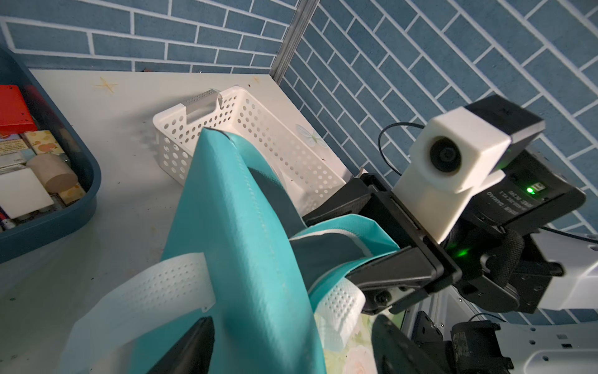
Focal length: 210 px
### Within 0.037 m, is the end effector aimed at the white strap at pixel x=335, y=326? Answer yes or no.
yes

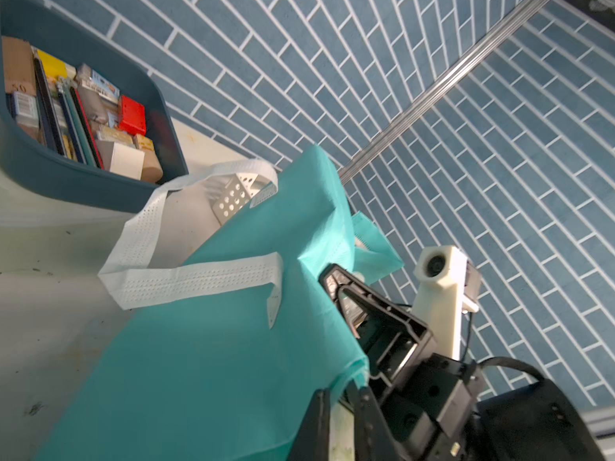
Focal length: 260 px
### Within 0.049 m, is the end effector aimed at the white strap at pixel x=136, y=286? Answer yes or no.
no

